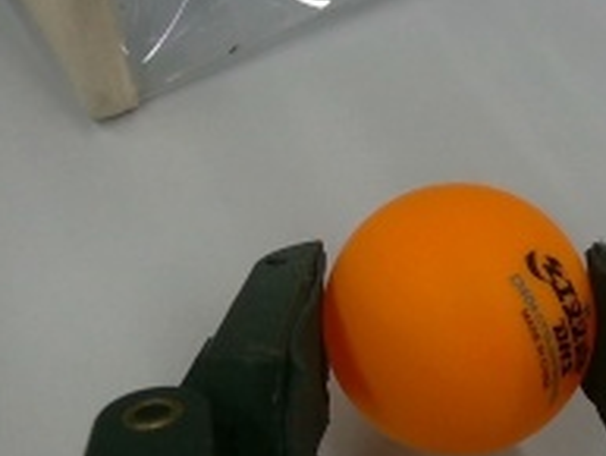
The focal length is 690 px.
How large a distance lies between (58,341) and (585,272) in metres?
0.10

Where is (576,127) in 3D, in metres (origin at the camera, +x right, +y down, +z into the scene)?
(0.064, -0.024, 0.153)

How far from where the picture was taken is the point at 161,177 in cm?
15.2

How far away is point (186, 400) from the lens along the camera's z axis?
2.68 inches

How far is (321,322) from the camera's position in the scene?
0.279 ft

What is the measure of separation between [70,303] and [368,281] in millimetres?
82

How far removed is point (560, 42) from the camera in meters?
0.17

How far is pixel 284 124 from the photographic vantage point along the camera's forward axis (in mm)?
157

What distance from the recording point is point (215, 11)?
172mm

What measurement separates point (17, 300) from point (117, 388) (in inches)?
1.09

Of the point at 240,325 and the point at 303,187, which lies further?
the point at 303,187

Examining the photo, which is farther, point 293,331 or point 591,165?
point 591,165

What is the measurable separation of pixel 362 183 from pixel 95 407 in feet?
0.23

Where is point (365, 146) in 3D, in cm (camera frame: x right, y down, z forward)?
(1.5, -1.8, 15.3)

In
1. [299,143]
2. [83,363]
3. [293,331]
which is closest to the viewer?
[293,331]

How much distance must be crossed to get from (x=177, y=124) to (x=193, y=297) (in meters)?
0.04

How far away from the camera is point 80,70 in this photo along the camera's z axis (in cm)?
15.0

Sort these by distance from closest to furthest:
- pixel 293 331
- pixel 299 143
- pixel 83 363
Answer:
1. pixel 293 331
2. pixel 83 363
3. pixel 299 143

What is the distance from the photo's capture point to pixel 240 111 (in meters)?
0.16

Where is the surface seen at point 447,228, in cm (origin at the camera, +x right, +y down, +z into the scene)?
(1.6, 0.0, 7.6)

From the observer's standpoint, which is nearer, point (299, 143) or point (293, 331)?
point (293, 331)

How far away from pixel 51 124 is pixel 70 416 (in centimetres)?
6.5

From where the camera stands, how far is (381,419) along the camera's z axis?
8.1 cm
